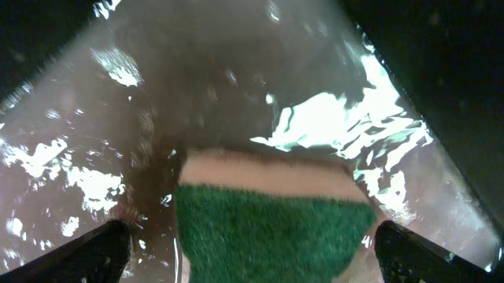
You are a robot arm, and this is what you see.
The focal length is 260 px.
sideways offset the sponge vs gripper
Answer in meters.
Answer: 0.007 metres right
Please report the up or down distance, in the wrist camera image, between the gripper's pointing line and the sponge. Answer in meters.
Answer: 0.007 metres up
